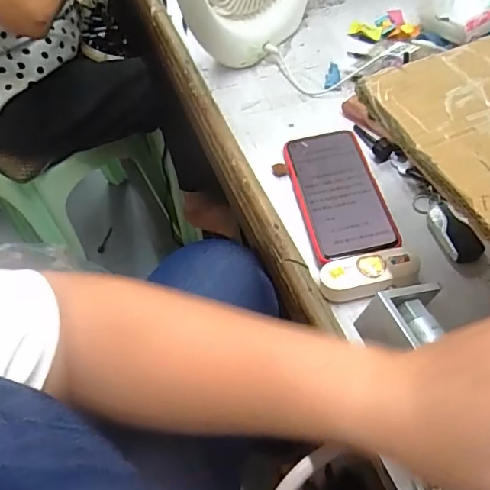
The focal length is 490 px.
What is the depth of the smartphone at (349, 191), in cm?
47.1
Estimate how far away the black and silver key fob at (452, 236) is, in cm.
45.0
